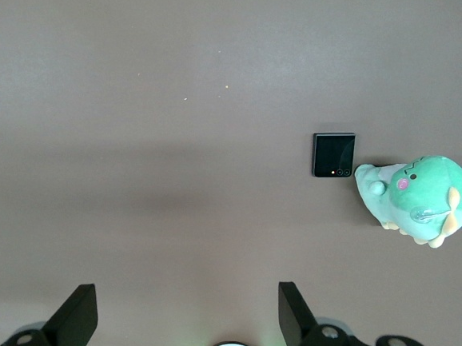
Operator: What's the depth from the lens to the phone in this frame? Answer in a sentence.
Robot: It's roughly 0.581 m from the lens.
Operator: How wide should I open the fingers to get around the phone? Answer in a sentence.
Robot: My estimate is 0.074 m.
